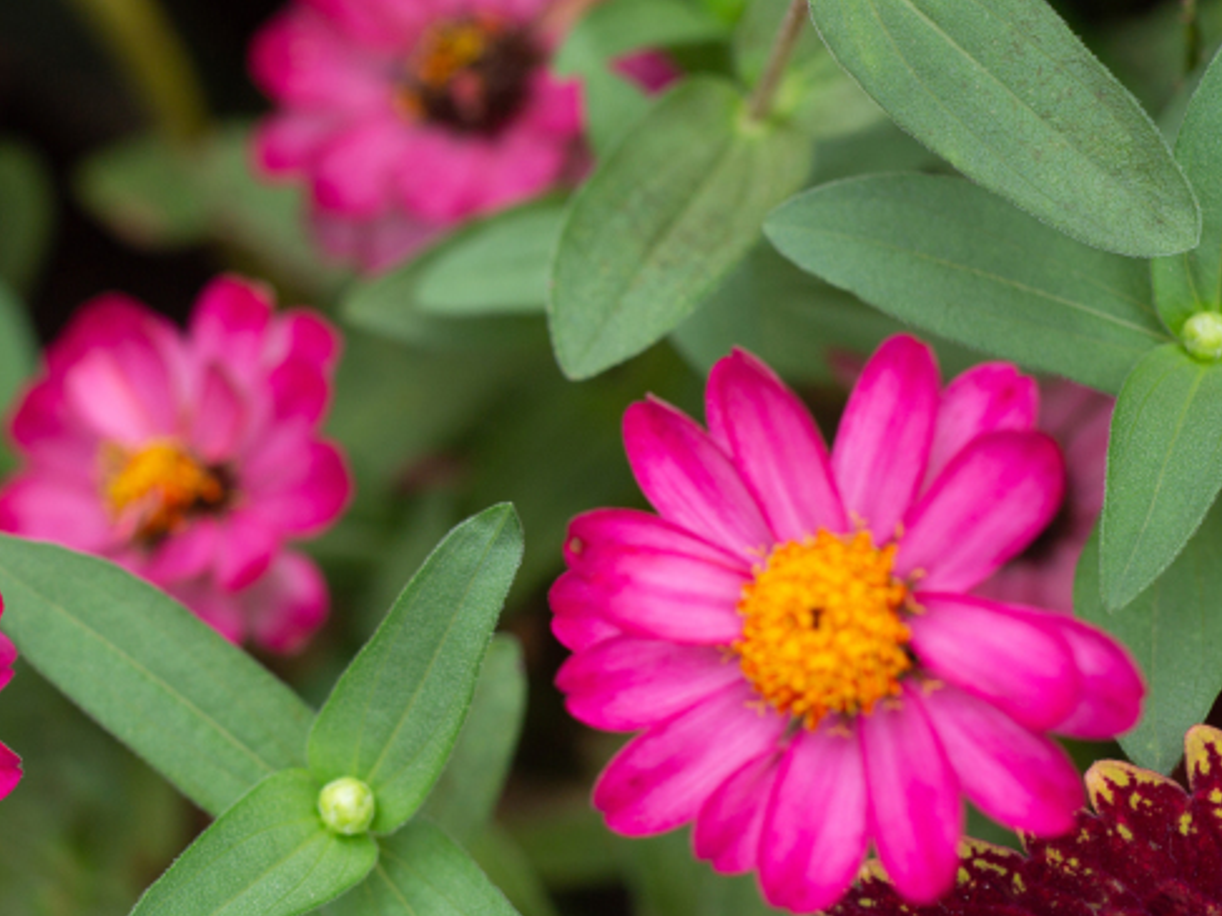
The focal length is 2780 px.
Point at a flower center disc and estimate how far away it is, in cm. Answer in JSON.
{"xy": [824, 626], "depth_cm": 21.1}
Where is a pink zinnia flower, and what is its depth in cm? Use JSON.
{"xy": [831, 628], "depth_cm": 21.0}
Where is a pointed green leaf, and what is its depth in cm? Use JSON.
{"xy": [997, 81], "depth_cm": 21.3}
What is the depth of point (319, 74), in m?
0.31
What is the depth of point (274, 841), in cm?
21.8
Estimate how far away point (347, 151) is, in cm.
29.9
